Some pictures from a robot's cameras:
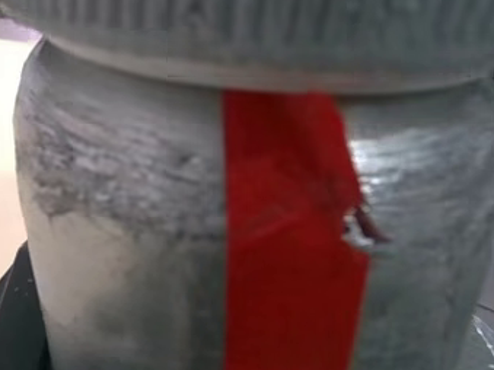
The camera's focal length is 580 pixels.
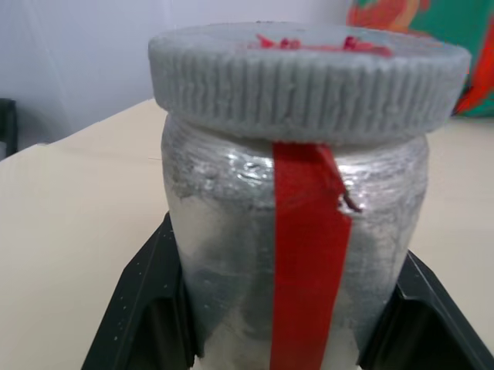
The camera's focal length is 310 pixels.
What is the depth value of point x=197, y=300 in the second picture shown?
61 millimetres
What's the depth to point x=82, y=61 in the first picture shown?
55 millimetres
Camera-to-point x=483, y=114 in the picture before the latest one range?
62 millimetres
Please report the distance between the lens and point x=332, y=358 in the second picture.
61 millimetres
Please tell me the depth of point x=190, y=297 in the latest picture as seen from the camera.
62 millimetres
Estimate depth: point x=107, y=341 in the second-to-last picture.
54 millimetres
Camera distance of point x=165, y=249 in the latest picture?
67 millimetres
